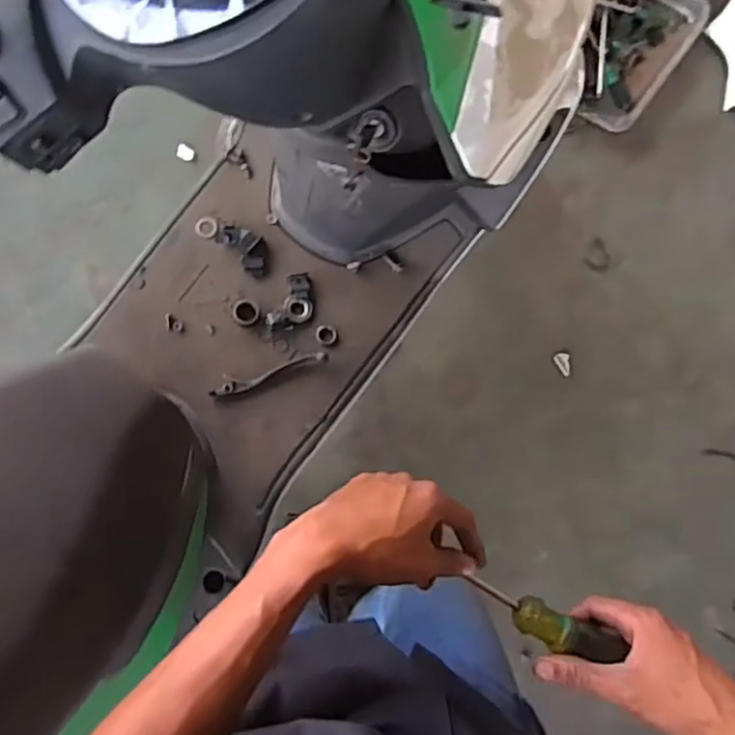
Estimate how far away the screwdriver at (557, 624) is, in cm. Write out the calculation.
Opposite edges: (467, 581), (630, 644)
Real size across the line of sight ≈ 13.6 cm
Size in pixels = √((630 - 467)² + (644 - 581)²) = 175 px
Focal length ≈ 680 px
Depth = focal length · real size / size in pixels = 680 · 13.6 / 175 = 52.8 cm
